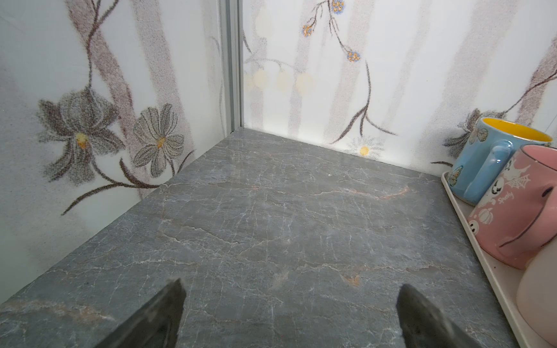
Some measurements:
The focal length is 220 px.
range the spot at pixel (183,197) to the spot at pixel (174,319) (centimeters)	23.4
range to the spot at pixel (129,105) (centimeters)	30.1
the spot at pixel (367,231) distance to camera (centimeters)	28.0
Distance (the spot at pixel (367,231), the spot at pixel (263,146)) (centimeters)	25.0
the spot at pixel (174,319) vs the spot at pixel (184,274) nearer	spot at pixel (174,319)
the spot at pixel (263,146) depth estimate (centimeters)	44.1
